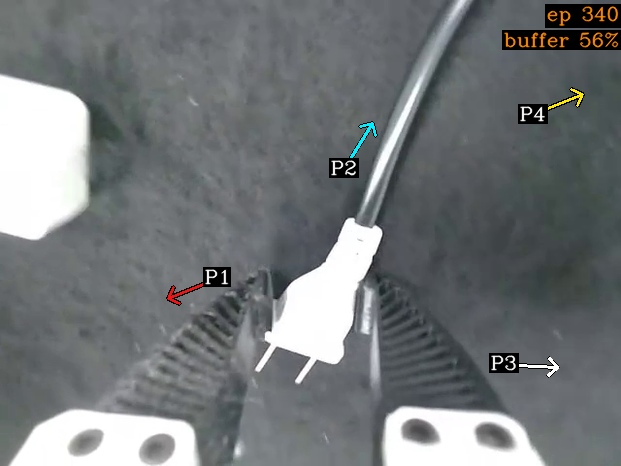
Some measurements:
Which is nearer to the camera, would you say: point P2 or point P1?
Point P2.
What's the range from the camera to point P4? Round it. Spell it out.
Ten centimetres.
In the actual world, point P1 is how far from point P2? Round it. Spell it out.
Seven centimetres.
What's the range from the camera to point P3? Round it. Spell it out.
Thirteen centimetres.
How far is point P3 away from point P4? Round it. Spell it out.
Eight centimetres.
